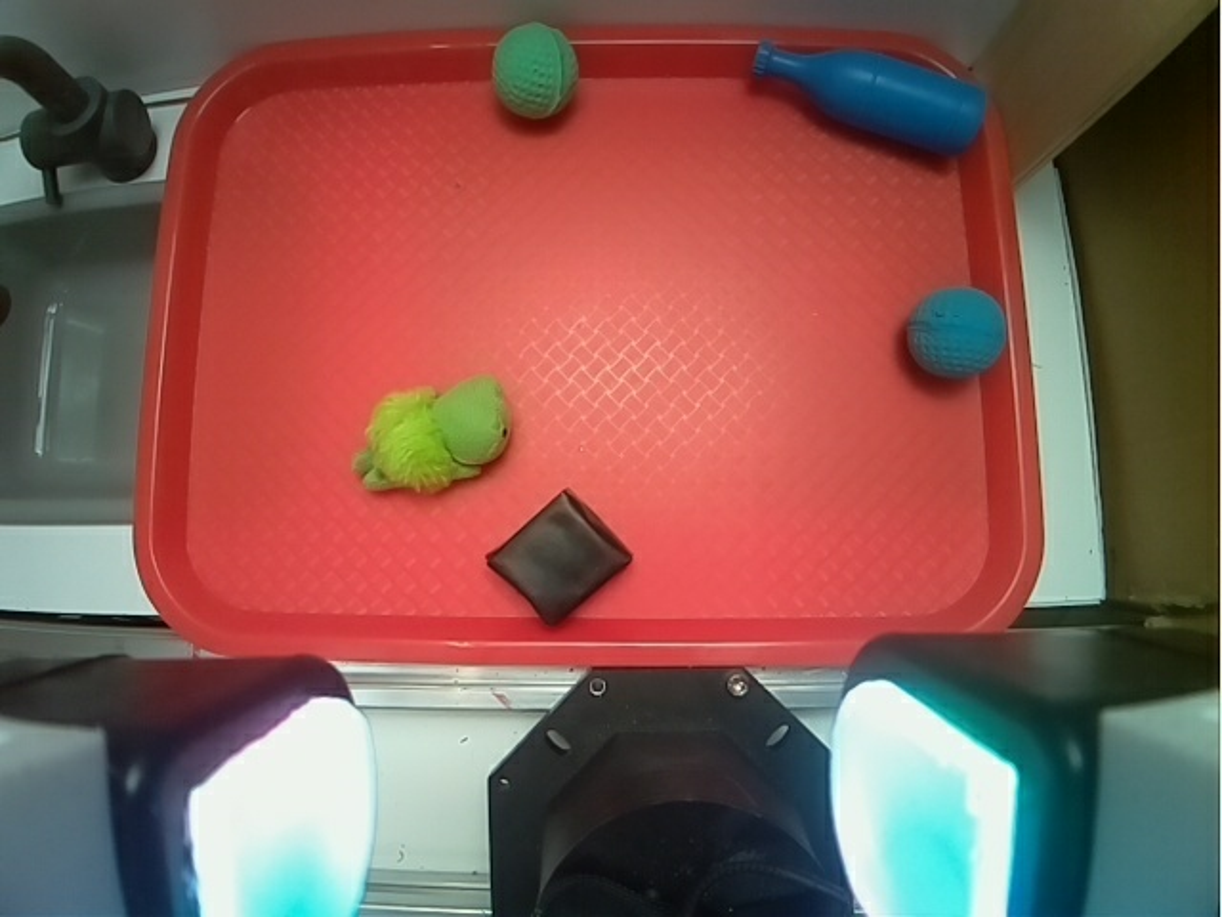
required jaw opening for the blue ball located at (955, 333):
0.041 metres
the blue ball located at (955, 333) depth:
0.261 metres
